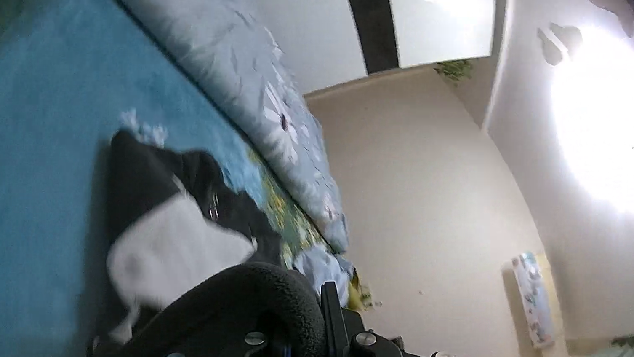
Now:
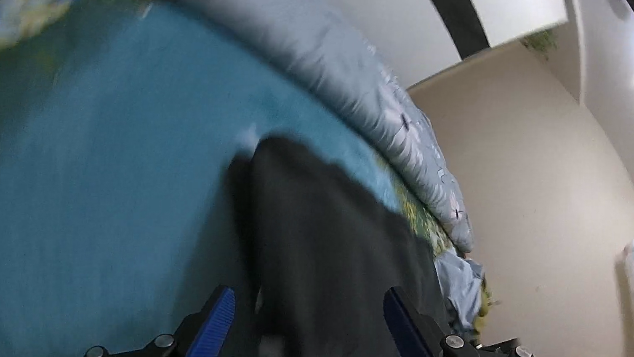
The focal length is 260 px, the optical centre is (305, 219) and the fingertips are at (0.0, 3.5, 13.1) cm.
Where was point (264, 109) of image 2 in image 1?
[148, 95]
